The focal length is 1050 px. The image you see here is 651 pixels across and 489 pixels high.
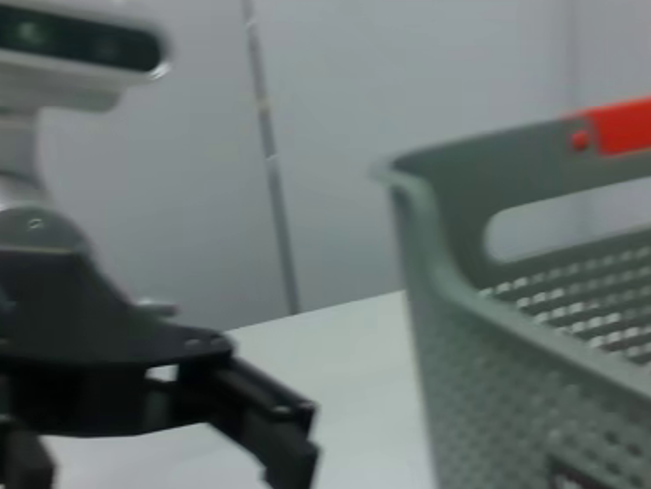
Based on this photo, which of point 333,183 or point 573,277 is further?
point 333,183

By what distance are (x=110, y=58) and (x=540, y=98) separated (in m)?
0.64

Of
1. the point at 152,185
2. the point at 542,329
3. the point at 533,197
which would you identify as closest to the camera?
the point at 542,329

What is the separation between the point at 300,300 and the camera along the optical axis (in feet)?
3.27

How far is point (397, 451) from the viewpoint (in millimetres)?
601

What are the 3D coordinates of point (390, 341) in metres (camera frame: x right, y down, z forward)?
(0.048, 0.072, 0.780)

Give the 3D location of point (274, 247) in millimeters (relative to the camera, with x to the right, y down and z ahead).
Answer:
(-48, 3, 975)

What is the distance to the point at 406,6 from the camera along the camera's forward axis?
0.94 m

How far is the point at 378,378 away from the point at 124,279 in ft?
1.05

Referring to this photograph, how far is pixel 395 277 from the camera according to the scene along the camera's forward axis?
1.00 metres

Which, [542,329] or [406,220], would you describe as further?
[406,220]

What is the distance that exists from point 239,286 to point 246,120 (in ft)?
0.50

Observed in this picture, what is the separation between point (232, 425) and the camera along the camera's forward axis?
0.40m

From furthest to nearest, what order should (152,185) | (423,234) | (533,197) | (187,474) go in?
(152,185), (187,474), (533,197), (423,234)

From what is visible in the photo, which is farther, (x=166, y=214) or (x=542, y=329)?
(x=166, y=214)

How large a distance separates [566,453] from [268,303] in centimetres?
65.8

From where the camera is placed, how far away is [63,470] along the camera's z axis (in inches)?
24.83

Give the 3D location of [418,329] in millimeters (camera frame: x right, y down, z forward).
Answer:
(39, 35, 435)

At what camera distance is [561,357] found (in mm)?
324

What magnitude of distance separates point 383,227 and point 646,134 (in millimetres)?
478

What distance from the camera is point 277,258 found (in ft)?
3.21

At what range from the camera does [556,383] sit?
34.0cm

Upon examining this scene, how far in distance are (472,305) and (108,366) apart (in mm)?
130
